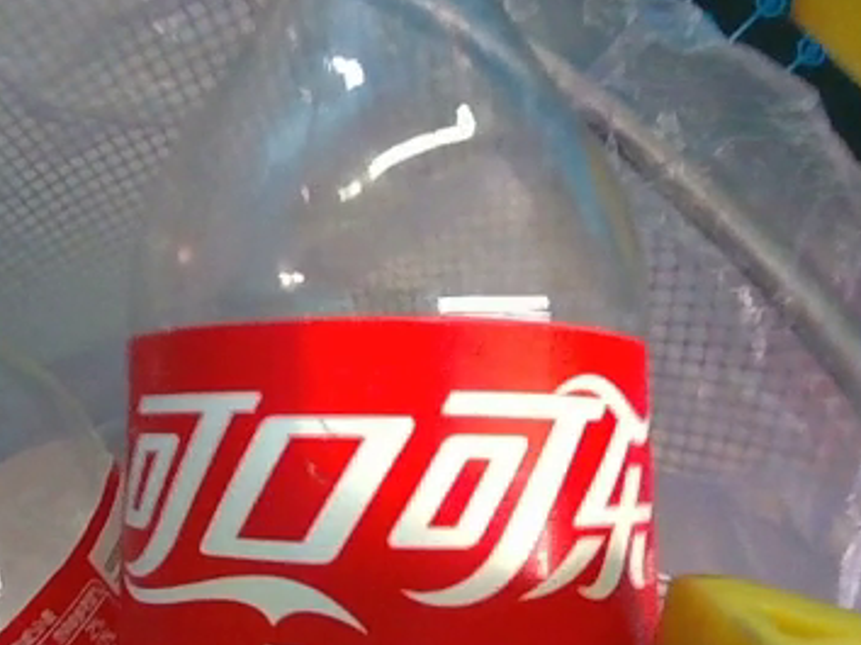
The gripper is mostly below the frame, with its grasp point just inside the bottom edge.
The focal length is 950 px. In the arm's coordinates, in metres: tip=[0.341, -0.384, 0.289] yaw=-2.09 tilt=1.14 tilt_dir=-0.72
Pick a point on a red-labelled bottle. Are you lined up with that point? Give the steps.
Red-labelled bottle: pixel (387, 546)
Where the gripper would land if it went straight down: (307, 624)
Gap right in the image ≈ 0.000 m
Gap up in the image ≈ 0.001 m
Image right, in the arm's axes = (cos(yaw), sin(yaw)) = (cos(-2.09), sin(-2.09)) = (-0.496, -0.868)
Image up, in the arm's axes = (-sin(yaw), cos(yaw)) = (0.868, -0.496)
Move = gap right × image right + gap up × image up = 0.000 × (-0.496, -0.868) + 0.001 × (0.868, -0.496) = (0.001, 0.000) m
New position = tip + move = (0.341, -0.384) + (0.001, 0.000) = (0.342, -0.384) m
Length of the move = √(0.001² + 0.000²) = 0.001 m
Lined up (within 0.02 m)? 0.001 < 0.02, so yes
